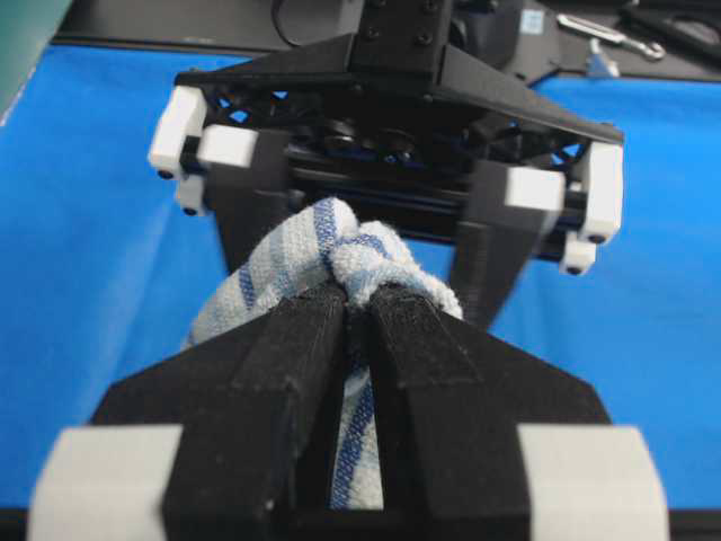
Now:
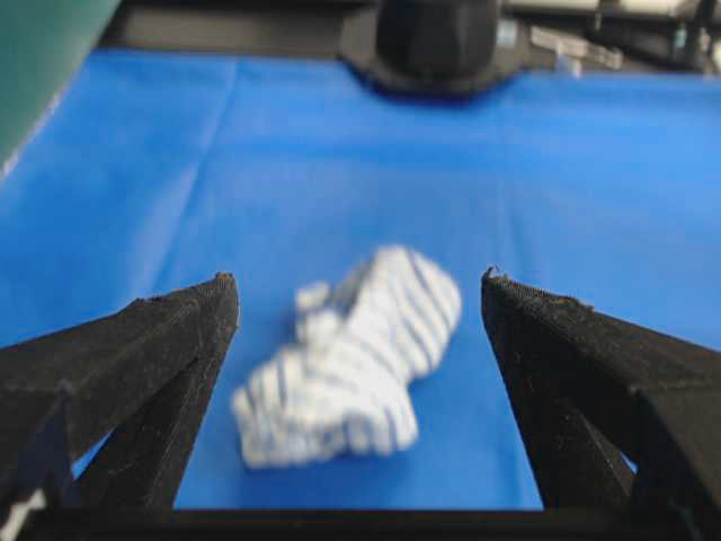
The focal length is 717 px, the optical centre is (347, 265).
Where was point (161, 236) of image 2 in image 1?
[121, 293]
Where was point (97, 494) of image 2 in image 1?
on the gripper
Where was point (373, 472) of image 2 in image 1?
out of view
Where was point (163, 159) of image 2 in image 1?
[128, 187]
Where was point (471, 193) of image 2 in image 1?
hidden
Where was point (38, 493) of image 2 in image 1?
on the gripper
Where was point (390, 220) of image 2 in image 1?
hidden
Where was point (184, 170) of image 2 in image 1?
[151, 203]
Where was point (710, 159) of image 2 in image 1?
out of view
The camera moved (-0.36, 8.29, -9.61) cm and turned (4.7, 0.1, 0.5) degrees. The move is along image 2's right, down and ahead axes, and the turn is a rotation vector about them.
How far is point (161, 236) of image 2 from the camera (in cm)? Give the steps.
Match in image 1: (121, 293)
Lens distortion: small
Without the rotation = (121, 293) rotated by (-4.7, -0.1, -0.5) degrees = (119, 354)
Disparity in y = 354 - 236 = 118 px
Pixels from centre = 354 - 265 = 89 px
Depth = (focal length * move down - pixels from centre * move ahead) / disparity = (717 * 8.29 - 89 * (-9.61)) / 118 = (5943.93 - (-855.29)) / 118 = 6799.22 / 118 = 57.6 cm
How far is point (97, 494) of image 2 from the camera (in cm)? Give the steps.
Match in image 1: it moves with the camera, so can't triangulate
Depth by eye ≈ 12.3 cm
